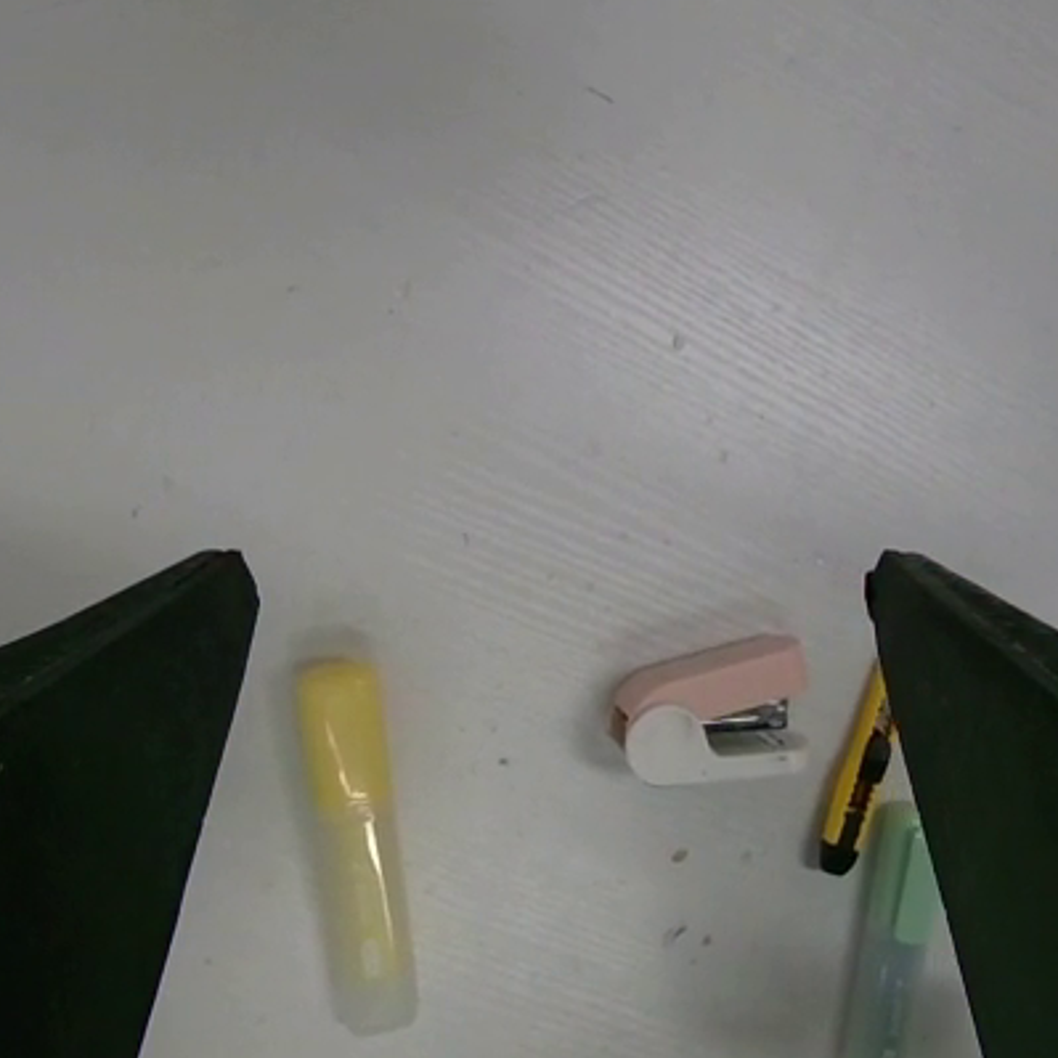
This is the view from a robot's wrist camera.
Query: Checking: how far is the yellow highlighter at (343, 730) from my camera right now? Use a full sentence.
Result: The distance from the camera to the yellow highlighter at (343, 730) is 31 cm.
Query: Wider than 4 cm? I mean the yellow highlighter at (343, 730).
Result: no
